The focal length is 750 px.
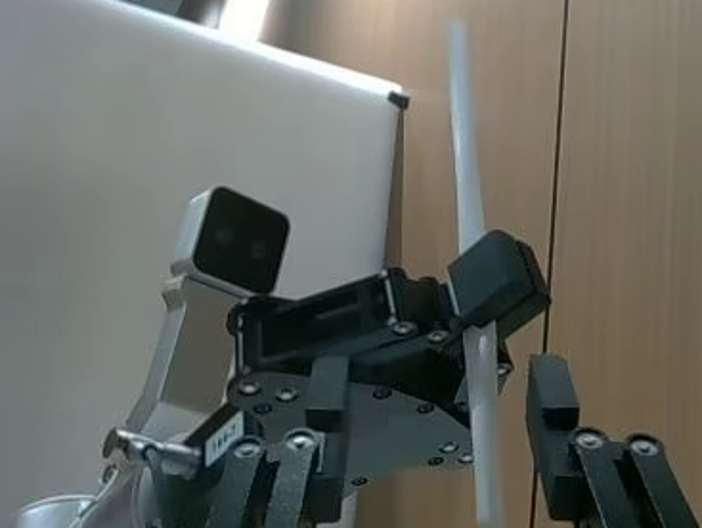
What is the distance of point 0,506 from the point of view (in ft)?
2.603

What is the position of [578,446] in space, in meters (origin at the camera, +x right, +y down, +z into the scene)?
(0.046, 0.037, 0.153)

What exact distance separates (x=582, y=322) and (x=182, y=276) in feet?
1.284

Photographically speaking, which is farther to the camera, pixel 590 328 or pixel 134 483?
pixel 590 328

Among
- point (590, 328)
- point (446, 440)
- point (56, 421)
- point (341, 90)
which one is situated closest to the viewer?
point (446, 440)

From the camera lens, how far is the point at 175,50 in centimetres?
87.6

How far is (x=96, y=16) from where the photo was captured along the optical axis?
0.844 metres

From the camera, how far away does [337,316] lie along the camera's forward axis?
21.8 cm

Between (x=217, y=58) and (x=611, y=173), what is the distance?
50.4cm

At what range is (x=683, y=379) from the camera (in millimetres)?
505

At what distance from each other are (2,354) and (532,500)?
54.8 centimetres

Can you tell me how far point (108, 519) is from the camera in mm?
274

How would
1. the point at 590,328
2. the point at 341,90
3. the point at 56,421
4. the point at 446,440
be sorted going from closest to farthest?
the point at 446,440 → the point at 590,328 → the point at 56,421 → the point at 341,90

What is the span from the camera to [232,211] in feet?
1.082

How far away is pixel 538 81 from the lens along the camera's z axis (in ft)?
2.366

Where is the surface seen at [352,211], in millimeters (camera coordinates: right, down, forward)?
(3, -67, 955)

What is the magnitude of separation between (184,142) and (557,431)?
77.6 cm

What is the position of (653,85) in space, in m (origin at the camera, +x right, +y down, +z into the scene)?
(0.236, -0.140, 0.569)

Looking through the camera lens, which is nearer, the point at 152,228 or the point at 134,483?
the point at 134,483

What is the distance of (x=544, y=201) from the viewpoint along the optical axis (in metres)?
0.683

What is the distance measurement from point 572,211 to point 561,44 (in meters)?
0.170

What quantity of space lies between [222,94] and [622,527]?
32.38 inches

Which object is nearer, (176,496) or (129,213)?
(176,496)
